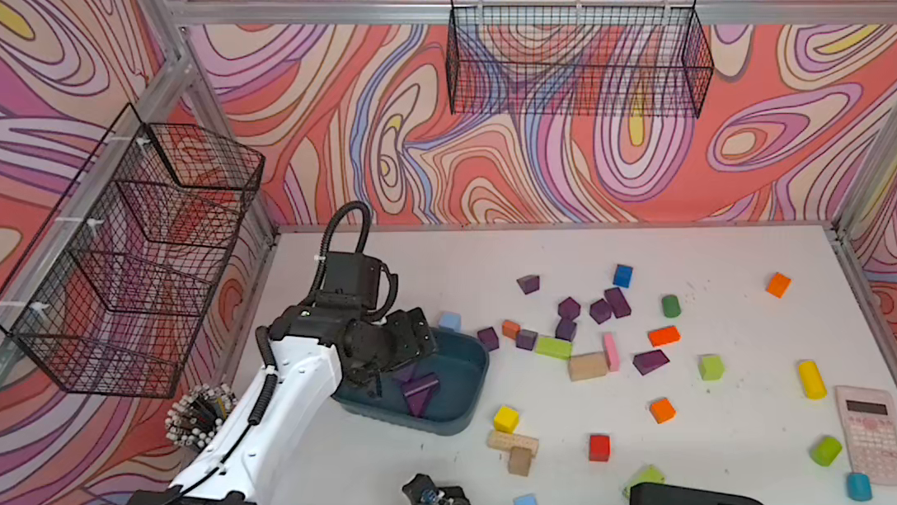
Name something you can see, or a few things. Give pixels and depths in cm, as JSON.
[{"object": "natural wood block", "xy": [582, 367], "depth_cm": 101.0}, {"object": "lime green long brick", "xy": [556, 347], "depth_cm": 104.3}, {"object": "purple flat brick", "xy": [645, 362], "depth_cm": 101.8}, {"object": "purple cube brick", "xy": [619, 304], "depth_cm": 109.6}, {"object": "engraved wood block", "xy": [501, 441], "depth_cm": 92.2}]
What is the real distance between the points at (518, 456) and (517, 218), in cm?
53.5
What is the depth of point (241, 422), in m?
0.489
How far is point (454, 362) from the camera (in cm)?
101.2
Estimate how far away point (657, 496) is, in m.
0.541
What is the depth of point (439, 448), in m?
0.932
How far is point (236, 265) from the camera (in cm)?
115.8
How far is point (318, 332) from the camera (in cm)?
58.4
